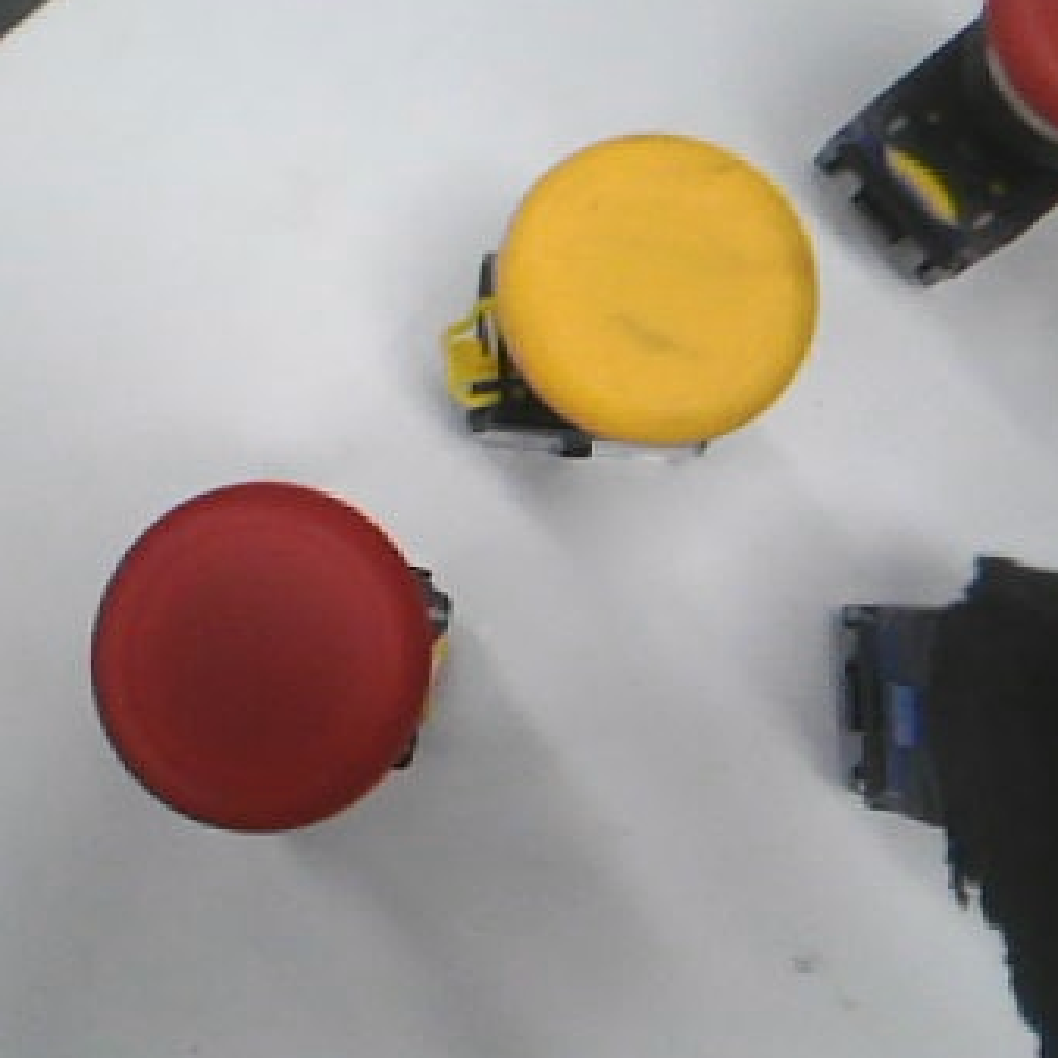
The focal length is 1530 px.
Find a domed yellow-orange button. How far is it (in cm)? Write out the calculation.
Pixel: (652, 267)
Edge pixels: (496, 289), (815, 289)
Apparent size = 815 − 496 = 319 px
Real size ≈ 3.8 cm
Distance = focal length × real size / apparent size = 1530 × 3.8 / 319 = 18.2 cm
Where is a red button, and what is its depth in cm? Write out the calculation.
Pixel: (261, 643)
Edge pixels: (261, 483), (261, 827)
Apparent size = 827 − 483 = 344 px
Real size ≈ 3.8 cm
Distance = focal length × real size / apparent size = 1530 × 3.8 / 344 = 16.9 cm
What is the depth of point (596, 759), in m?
0.242
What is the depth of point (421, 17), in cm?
26.4
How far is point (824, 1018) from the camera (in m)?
0.234
